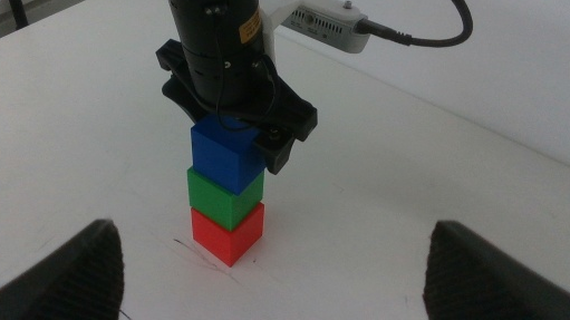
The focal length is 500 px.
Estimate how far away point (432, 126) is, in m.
0.646
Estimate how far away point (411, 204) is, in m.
0.557
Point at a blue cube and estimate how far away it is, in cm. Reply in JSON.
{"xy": [226, 157], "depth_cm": 39.7}
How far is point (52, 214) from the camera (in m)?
0.531
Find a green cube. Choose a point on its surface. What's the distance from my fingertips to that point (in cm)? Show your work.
Where the fingertips would meet: at (279, 253), depth: about 11.9 cm
Green cube: at (226, 207), depth: about 43.8 cm
Forward = object depth - fingertip depth = 43.8 - 11.9 = 31.9 cm
Right of the fingertips: about -2.8 cm
Down from the fingertips: about 4.6 cm
Total distance = sqrt(forward^2 + right^2 + down^2) = sqrt(31.9^2 + (-2.8)^2 + 4.6^2) = 32.4 cm
